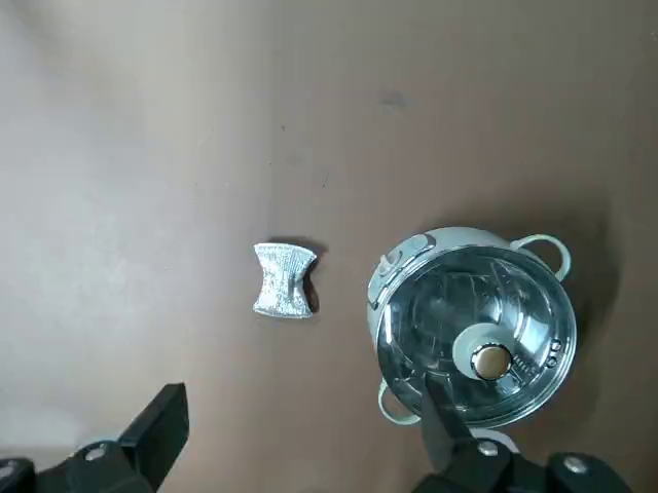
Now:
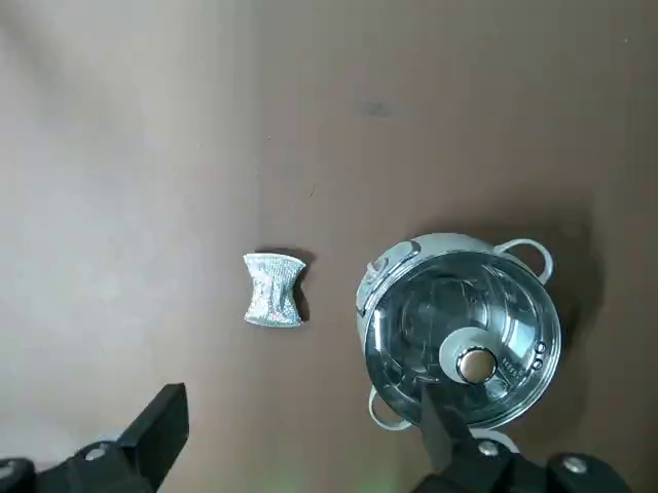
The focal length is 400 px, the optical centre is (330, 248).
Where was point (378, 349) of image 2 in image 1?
[390, 343]
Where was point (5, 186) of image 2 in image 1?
[15, 171]
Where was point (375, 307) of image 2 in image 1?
[388, 301]
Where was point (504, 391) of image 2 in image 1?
[516, 388]
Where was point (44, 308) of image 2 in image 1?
[53, 295]
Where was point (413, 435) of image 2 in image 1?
[421, 430]
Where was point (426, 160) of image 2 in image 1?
[441, 153]
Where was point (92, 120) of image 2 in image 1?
[102, 106]
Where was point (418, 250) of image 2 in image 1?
[434, 243]
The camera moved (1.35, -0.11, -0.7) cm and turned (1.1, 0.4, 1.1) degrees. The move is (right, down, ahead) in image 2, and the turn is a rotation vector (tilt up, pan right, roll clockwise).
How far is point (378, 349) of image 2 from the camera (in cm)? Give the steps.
In image 1: (390, 343)
Lens distortion: small
Without the rotation = (390, 343) rotated by (-1.1, -0.4, -1.1) degrees = (389, 350)
Shift in x = 389 - 378 = 11 px
Pixels from centre = 389 - 330 = 59 px
Depth = (focal length × move right - pixels from centre × move ahead) / shift = (400 × 1.35 - 59 × (-0.7)) / 11 = (540 - (-41.3)) / 11 = 581.3 / 11 = 52.8 cm
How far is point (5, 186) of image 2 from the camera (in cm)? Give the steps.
In image 1: (15, 171)
Lens distortion: small
Without the rotation = (15, 171) rotated by (-1.1, -0.4, -1.1) degrees = (10, 185)
Shift in x = 10 - 5 = 5 px, too small to triangulate
Estimated depth ≈ 61.6 cm
